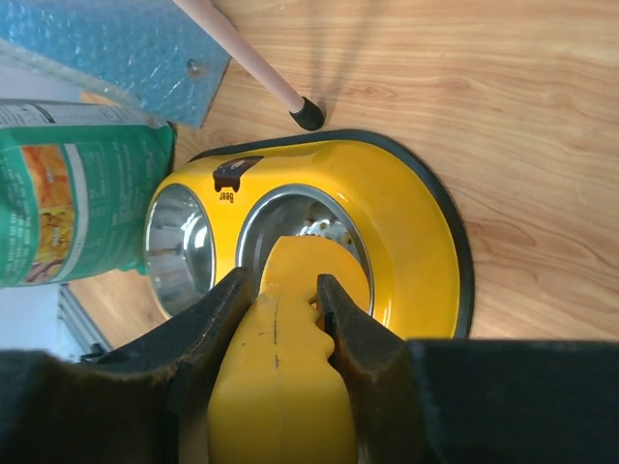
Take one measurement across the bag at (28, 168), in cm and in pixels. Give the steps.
True size ≈ 17.7 cm
Endpoints: (18, 285), (35, 102)
Size in the image = sqrt((35 - 18)^2 + (285 - 102)^2) = 184 px
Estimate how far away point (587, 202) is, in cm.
20.7
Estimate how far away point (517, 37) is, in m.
0.226
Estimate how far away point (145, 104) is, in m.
0.398
